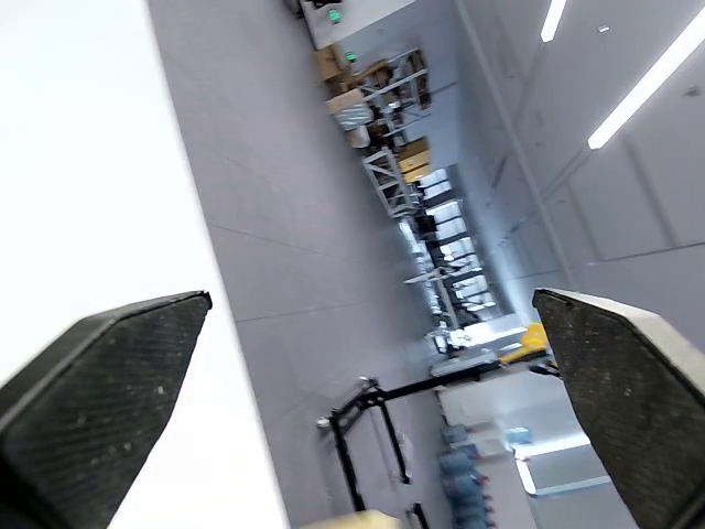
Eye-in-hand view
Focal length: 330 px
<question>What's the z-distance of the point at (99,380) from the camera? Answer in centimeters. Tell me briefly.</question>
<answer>Relative to the camera, the point at (99,380) sits at a depth of 5.7 centimeters.</answer>
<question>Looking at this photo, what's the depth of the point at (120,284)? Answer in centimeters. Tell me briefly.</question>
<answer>The distance between the lens and the point at (120,284) is 30.1 centimeters.</answer>
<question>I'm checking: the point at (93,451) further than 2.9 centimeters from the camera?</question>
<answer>Yep.</answer>
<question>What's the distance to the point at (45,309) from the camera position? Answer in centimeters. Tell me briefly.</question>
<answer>Along the camera's viewing axis, the point at (45,309) is 24.0 centimeters out.</answer>
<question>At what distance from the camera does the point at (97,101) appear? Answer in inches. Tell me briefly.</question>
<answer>Relative to the camera, the point at (97,101) sits at a depth of 13.5 inches.</answer>
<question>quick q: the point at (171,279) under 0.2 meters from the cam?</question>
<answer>Nope.</answer>
